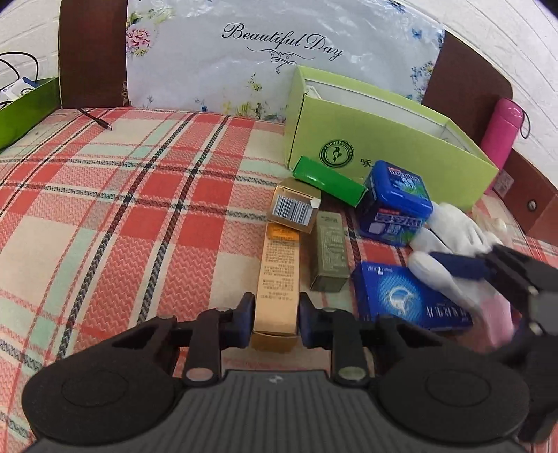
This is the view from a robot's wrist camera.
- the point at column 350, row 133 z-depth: 23.6 cm
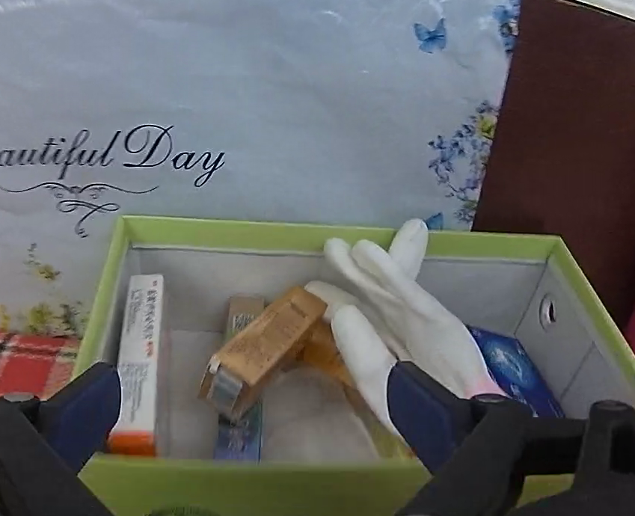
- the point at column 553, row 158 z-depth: 32.4 cm
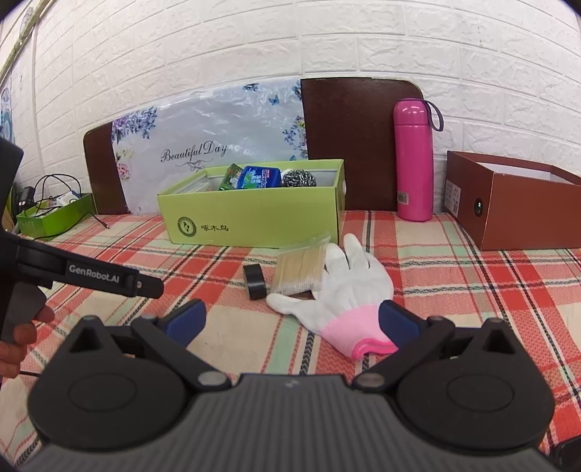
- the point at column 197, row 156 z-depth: 52.0 cm
